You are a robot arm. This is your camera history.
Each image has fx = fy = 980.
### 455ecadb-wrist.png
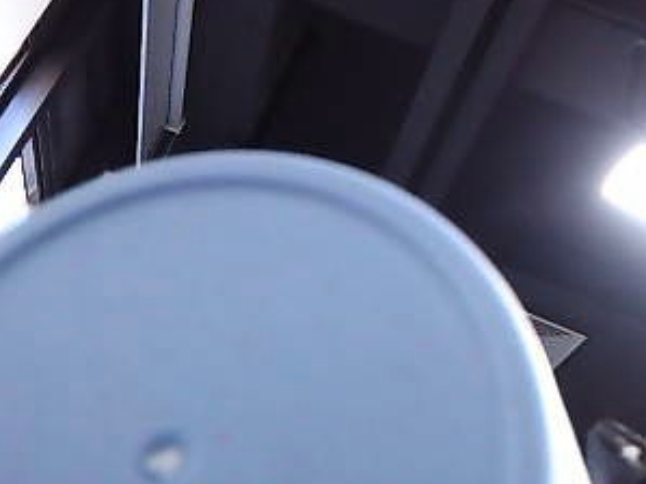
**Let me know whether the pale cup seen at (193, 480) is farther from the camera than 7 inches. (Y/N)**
N.

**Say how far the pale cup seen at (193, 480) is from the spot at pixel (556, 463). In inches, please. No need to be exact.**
The Euclidean distance from the pale cup seen at (193, 480) to the spot at pixel (556, 463) measures 1 inch.

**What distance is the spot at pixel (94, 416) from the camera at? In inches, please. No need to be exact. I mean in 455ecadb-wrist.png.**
From where the picture was taken, the spot at pixel (94, 416) is about 3 inches away.

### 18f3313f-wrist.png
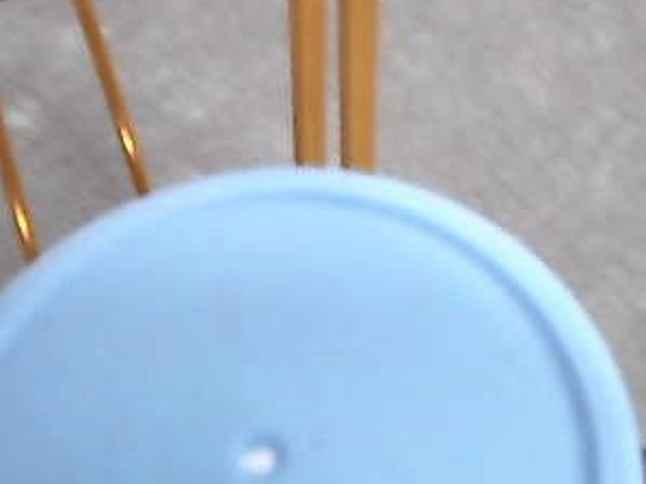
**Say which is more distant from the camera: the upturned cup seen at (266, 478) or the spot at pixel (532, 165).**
Of the upturned cup seen at (266, 478) and the spot at pixel (532, 165), the camera is farther from the spot at pixel (532, 165).

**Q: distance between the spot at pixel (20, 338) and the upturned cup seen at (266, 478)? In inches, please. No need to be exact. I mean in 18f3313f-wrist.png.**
distance from the spot at pixel (20, 338) to the upturned cup seen at (266, 478) is roughly 1 inch

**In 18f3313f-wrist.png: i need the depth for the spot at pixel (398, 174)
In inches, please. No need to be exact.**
The camera sees the spot at pixel (398, 174) at a depth of 12 inches.

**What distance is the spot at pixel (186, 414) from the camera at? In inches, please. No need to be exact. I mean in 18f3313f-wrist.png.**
The spot at pixel (186, 414) appears at a camera distance of 3 inches.

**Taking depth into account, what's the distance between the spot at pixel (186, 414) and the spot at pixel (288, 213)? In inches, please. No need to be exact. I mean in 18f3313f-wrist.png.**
The straight-line distance between the spot at pixel (186, 414) and the spot at pixel (288, 213) is 1 inch.

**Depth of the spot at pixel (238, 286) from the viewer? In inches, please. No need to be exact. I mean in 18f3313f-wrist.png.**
Relative to the camera, the spot at pixel (238, 286) sits at a depth of 4 inches.

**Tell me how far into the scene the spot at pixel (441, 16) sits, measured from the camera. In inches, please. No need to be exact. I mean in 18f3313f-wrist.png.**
The distance from the camera to the spot at pixel (441, 16) comes out to 14 inches.

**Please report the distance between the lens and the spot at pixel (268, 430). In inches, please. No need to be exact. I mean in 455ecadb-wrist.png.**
From where the picture was taken, the spot at pixel (268, 430) is about 3 inches away.

